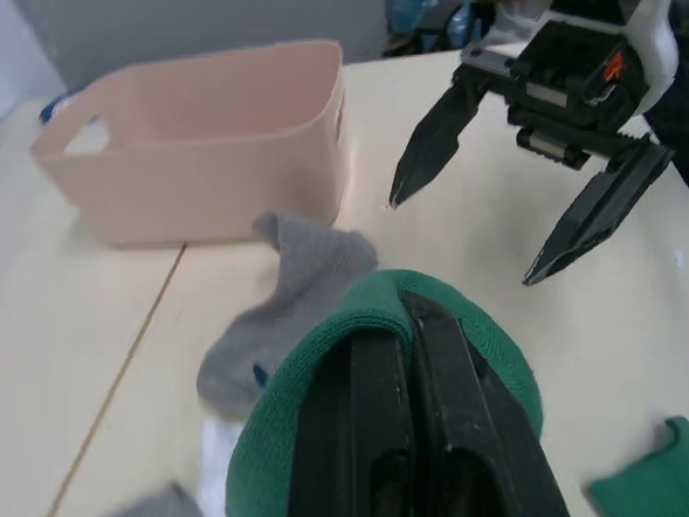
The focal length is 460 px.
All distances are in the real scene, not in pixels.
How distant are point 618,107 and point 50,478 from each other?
34.5cm

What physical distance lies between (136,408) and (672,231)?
36.1 centimetres

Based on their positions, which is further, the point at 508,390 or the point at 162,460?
the point at 162,460

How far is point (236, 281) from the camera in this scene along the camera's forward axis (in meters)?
0.35

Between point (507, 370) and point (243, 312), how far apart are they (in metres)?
0.23

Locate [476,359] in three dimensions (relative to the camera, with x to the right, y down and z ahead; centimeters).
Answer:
(2.0, 1.5, 7.0)

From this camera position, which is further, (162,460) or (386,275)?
(162,460)

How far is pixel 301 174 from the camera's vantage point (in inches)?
12.47

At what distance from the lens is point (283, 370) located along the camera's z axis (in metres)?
0.08

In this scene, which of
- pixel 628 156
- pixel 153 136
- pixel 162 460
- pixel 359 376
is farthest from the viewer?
pixel 153 136

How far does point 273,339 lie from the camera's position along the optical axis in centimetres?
28.7

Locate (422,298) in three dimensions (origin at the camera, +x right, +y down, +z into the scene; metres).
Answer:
(0.015, 0.008, 0.090)

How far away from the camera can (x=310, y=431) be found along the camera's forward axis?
63 mm

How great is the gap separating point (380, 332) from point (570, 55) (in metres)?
0.17

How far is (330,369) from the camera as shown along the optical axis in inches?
2.84

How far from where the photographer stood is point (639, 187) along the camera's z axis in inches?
6.88

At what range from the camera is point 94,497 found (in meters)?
0.25

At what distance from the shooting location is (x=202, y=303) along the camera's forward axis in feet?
1.10

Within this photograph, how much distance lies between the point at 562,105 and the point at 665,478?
16.9 centimetres

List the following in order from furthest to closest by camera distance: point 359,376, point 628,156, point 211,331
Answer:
point 211,331, point 628,156, point 359,376

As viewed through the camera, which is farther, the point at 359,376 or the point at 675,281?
the point at 675,281

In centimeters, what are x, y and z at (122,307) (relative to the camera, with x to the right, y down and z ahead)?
(-16.9, 3.7, 35.2)

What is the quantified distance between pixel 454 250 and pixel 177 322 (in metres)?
0.20
